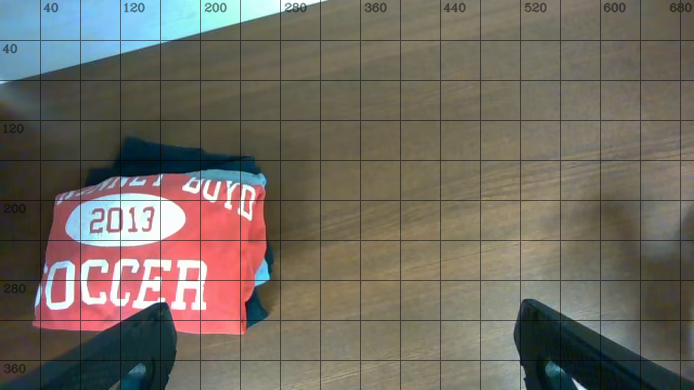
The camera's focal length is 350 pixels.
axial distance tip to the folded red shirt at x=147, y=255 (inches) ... 9.5
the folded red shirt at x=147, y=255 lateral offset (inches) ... left 8.6
